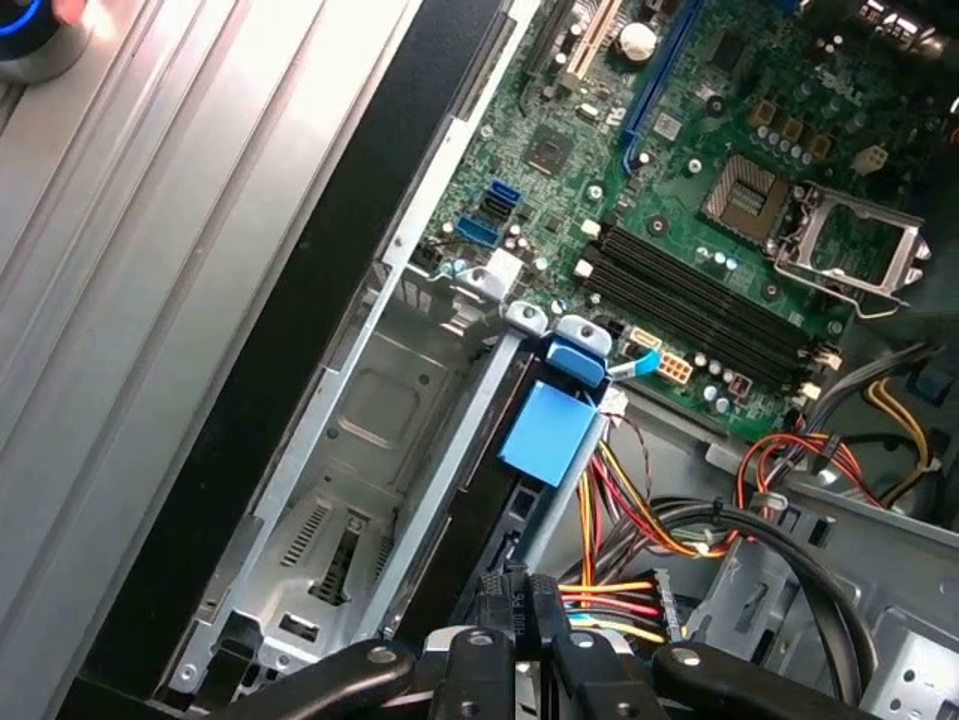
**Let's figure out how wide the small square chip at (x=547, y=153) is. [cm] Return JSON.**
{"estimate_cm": 2.0}

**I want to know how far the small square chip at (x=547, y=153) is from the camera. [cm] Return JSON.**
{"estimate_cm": 31.5}

